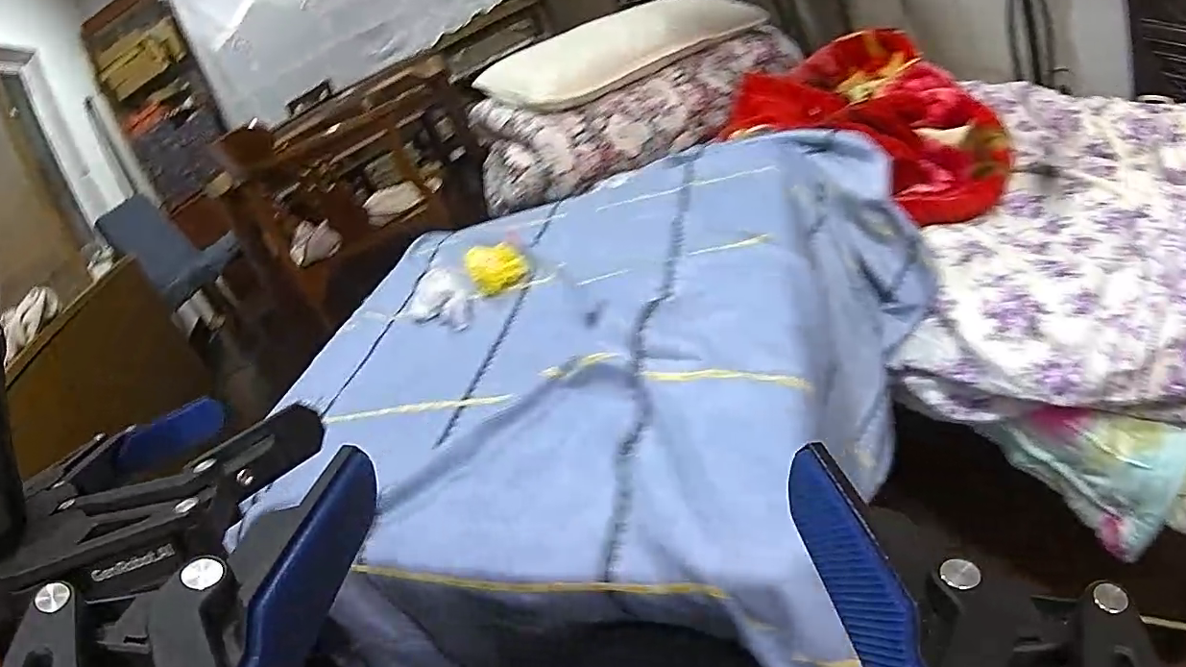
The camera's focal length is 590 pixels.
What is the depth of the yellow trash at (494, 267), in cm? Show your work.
Actual size ≈ 5.7 cm
Edge pixels: (470, 276), (526, 257)
Apparent size = sqrt((526 - 470)^2 + (276 - 257)^2) = 59 px
Depth = focal length * actual size / apparent size = 590 * 5.7 / 59 = 57.0 cm
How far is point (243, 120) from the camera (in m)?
2.806
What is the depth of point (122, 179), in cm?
243.9
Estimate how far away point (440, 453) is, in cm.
36.9
